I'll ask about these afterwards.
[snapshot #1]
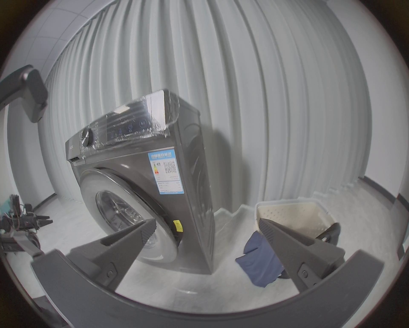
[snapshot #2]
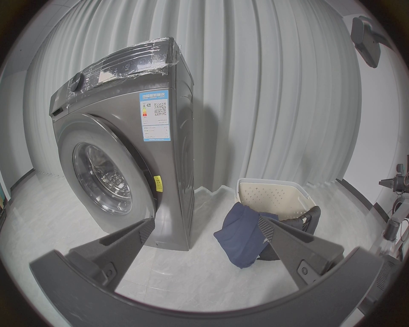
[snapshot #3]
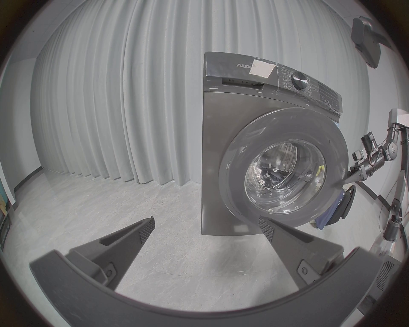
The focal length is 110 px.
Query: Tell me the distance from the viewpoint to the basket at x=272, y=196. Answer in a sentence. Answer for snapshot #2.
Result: From where the picture was taken, the basket at x=272, y=196 is about 573 millimetres away.
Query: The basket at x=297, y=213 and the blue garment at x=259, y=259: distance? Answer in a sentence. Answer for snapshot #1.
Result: Between the basket at x=297, y=213 and the blue garment at x=259, y=259, the distance is 375 millimetres.
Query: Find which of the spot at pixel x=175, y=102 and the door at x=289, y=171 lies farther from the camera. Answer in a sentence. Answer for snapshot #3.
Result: As for the spot at pixel x=175, y=102 and the door at x=289, y=171, the farther away is the spot at pixel x=175, y=102.
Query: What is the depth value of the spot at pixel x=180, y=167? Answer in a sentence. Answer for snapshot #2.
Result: From where the picture was taken, the spot at pixel x=180, y=167 is about 305 millimetres away.
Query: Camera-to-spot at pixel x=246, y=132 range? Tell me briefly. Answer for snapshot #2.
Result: The spot at pixel x=246, y=132 sits 751 millimetres from the camera.
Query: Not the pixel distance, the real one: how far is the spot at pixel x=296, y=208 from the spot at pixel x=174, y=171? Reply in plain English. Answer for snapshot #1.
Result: Straight-line distance, the spot at pixel x=296, y=208 to the spot at pixel x=174, y=171: 650 millimetres.
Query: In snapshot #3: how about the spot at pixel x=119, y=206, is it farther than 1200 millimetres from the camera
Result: No
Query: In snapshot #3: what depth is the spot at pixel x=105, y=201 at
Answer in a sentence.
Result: The camera is separated from the spot at pixel x=105, y=201 by 749 millimetres.
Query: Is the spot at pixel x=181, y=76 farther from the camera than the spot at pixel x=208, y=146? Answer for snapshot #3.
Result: Yes
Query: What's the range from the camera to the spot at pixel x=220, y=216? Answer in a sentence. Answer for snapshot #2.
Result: Measured from the camera, the spot at pixel x=220, y=216 is 741 millimetres away.
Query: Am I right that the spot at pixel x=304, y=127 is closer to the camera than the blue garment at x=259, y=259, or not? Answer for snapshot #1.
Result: No
